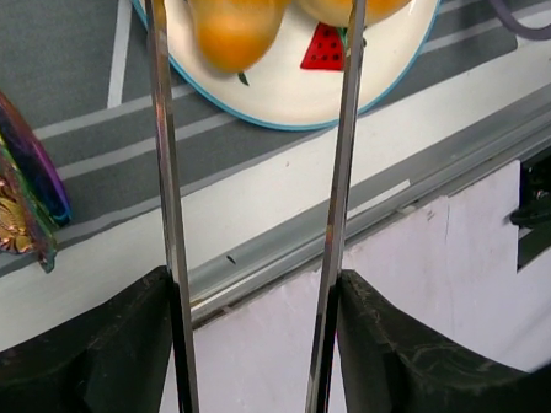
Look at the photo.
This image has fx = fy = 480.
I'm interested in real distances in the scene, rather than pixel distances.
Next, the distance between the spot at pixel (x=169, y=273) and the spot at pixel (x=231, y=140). about 15.5 centimetres
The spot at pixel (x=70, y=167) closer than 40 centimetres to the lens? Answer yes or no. yes
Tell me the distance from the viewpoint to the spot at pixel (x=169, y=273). about 13.9 centimetres
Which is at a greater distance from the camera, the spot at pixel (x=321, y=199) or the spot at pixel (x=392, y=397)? the spot at pixel (x=321, y=199)
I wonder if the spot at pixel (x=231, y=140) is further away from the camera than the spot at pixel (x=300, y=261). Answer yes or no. no
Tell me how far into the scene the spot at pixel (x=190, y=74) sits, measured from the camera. about 24.4 centimetres
